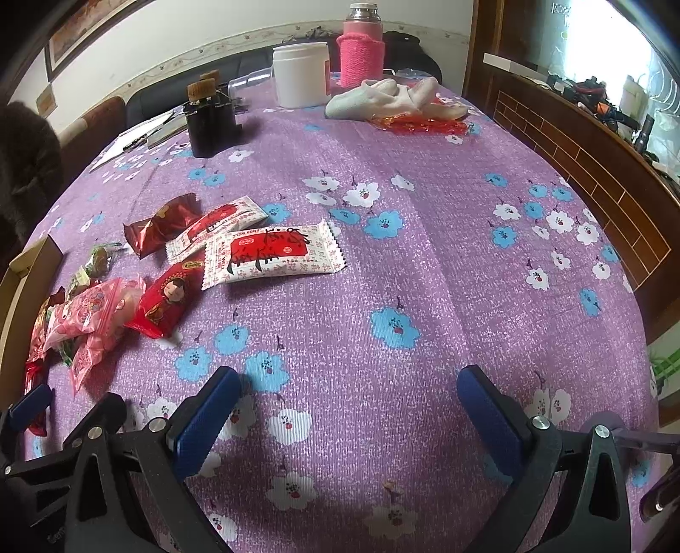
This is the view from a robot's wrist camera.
What's the z-distance of the point at 264,212 from the camera?
A) 0.33 m
B) 0.08 m
C) 0.04 m
D) 0.17 m
D) 0.17 m
If I drew a straight line from the point at 264,212 to the point at 318,144, how long would it be?
A) 0.10 m
B) 0.06 m
A) 0.10 m
the depth at the point at 418,349?
A) 0.20 m
B) 0.12 m
B) 0.12 m
Could you estimate how far the point at 318,144 is from the camera?
A) 0.21 m
B) 0.12 m
A) 0.21 m
How long would a straight line from the point at 307,312 to the point at 363,465 be?
A) 0.34 m
B) 0.72 m
C) 0.16 m
D) 0.08 m
D) 0.08 m
For this image, is the point at 363,465 less than 0.17 m away from the camera?
A) Yes
B) No
A) Yes
What distance is there between the point at 533,310 and the point at 399,128?
A) 0.22 m
B) 0.42 m
A) 0.22 m
From this vantage point, how far off is the point at 399,128?
A) 0.59 m
B) 0.23 m
C) 0.37 m
B) 0.23 m
